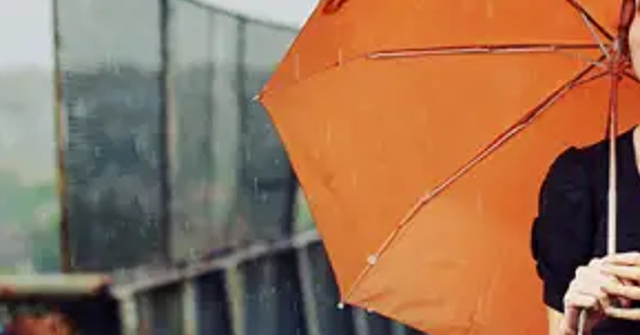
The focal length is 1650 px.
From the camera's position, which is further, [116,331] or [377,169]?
[116,331]

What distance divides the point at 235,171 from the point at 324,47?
610cm

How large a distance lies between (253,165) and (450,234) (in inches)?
267

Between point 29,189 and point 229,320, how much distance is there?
1.65m

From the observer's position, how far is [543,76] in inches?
137

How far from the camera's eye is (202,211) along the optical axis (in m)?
8.73

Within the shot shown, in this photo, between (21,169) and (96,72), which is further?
(21,169)

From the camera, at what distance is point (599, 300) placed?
99.8 inches

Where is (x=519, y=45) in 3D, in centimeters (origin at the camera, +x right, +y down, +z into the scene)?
(42, -26, 349)

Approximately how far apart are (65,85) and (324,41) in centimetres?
338

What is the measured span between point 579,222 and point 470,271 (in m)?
0.70

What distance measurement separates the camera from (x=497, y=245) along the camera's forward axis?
3.50 meters

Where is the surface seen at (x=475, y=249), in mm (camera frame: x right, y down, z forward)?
(331, 175, 3513)

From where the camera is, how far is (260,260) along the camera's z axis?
31.9 ft

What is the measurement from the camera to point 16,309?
6.81m

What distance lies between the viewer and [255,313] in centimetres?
934

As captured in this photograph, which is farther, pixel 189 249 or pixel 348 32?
pixel 189 249

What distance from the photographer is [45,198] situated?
7.13 metres

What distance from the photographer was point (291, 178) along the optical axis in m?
11.7

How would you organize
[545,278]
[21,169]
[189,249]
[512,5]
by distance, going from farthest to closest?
[21,169] > [189,249] > [512,5] > [545,278]

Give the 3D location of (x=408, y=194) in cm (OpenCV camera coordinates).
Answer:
(19, 6, 356)

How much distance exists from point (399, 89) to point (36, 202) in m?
4.36

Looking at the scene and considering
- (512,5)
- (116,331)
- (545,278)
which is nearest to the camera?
(545,278)
